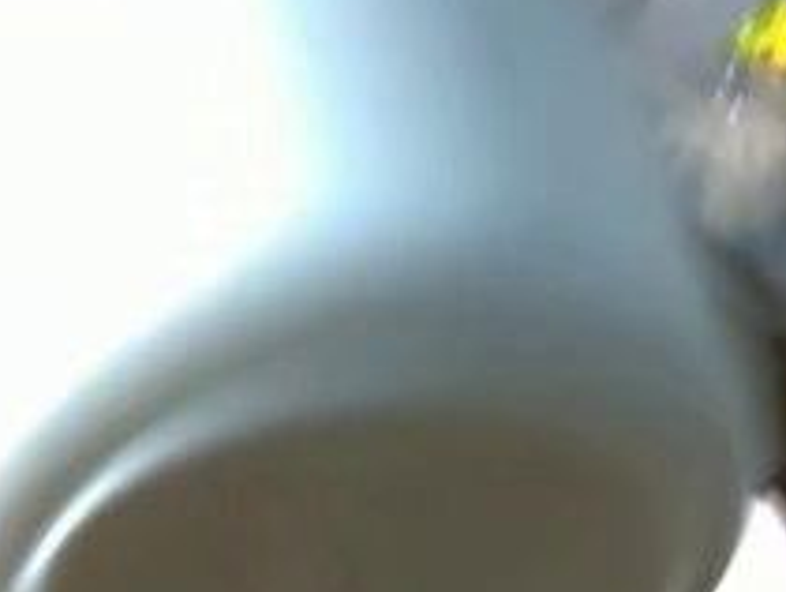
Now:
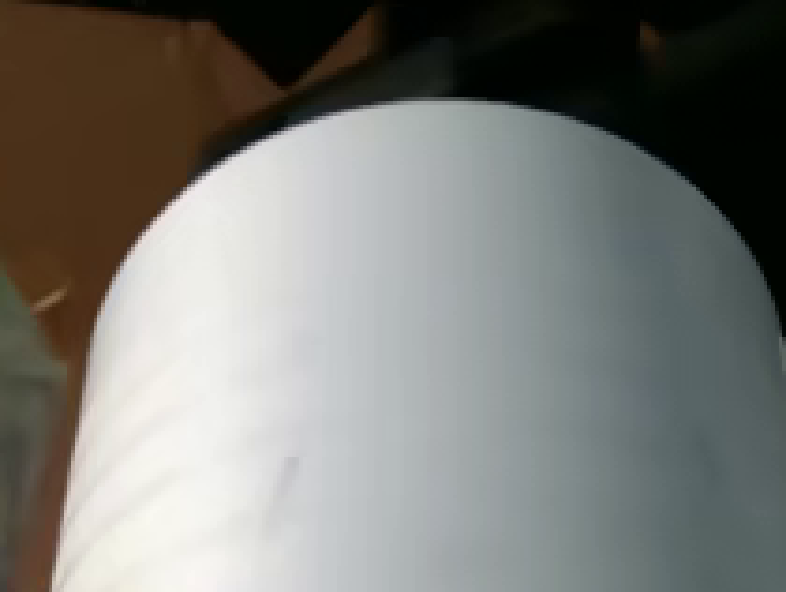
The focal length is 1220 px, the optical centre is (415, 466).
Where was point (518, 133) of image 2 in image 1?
moved
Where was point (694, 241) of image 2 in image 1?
moved
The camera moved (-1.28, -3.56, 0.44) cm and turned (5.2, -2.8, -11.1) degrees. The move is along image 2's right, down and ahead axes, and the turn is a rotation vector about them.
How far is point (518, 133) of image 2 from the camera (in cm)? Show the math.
Same point in image 1: it moved, so can't triangulate
Depth by eye ≈ 9.8 cm
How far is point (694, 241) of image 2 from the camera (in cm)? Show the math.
Same point in image 1: it moved, so can't triangulate
Depth by eye ≈ 10.2 cm
